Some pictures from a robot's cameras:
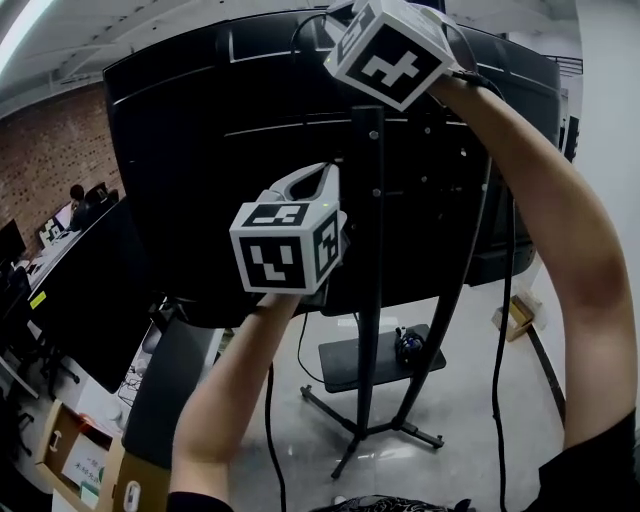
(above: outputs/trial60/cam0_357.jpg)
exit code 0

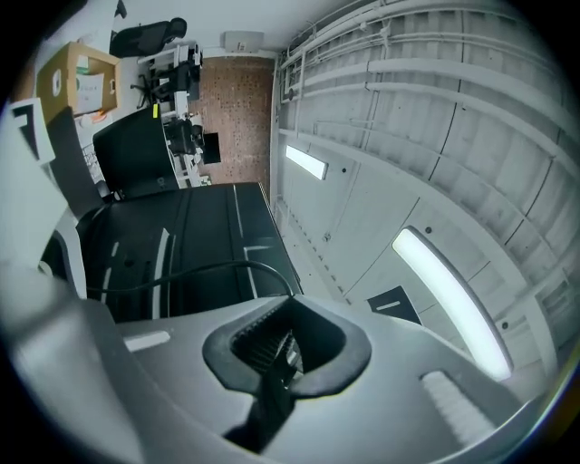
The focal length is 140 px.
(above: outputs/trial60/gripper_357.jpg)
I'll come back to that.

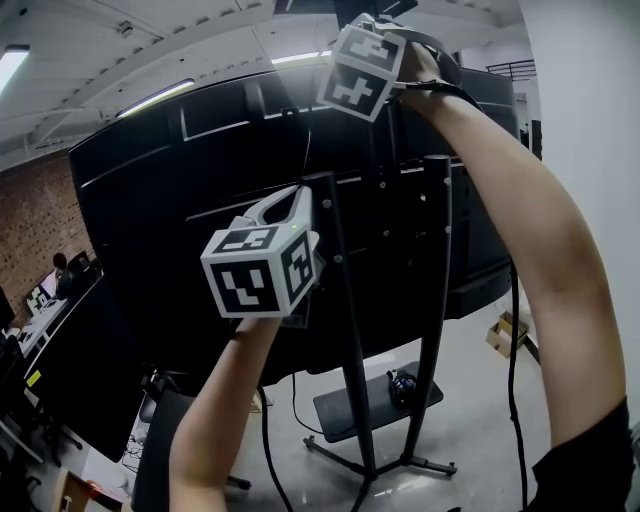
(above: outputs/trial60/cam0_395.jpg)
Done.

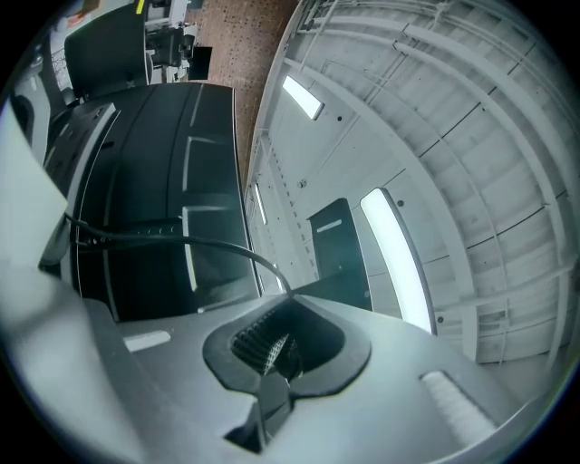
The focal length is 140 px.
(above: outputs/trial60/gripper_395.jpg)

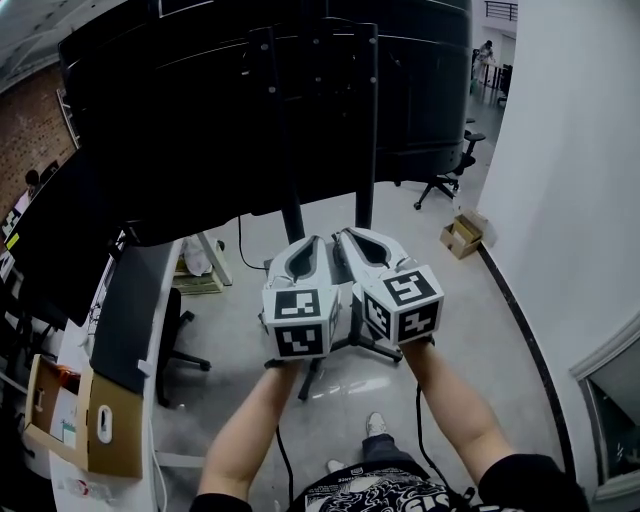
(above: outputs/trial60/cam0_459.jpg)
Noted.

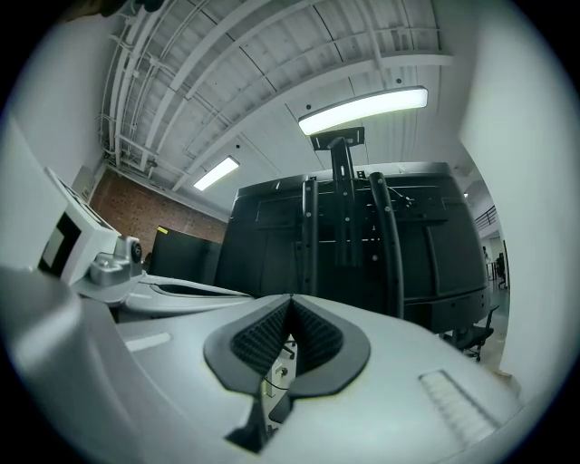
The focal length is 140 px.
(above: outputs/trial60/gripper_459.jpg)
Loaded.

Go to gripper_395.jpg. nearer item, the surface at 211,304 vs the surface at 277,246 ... The surface at 211,304.
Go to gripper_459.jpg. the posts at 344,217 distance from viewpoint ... 39 centimetres.
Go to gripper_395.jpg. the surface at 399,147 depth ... 68 centimetres.
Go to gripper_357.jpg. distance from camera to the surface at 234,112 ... 221 centimetres.
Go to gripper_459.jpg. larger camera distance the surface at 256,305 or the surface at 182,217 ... The surface at 182,217.
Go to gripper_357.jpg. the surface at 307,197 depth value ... 251 centimetres.
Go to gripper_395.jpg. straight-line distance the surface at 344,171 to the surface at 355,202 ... 36 centimetres.
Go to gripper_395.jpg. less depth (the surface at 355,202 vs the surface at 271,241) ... The surface at 355,202.
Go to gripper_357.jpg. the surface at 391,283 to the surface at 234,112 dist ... 390 centimetres.
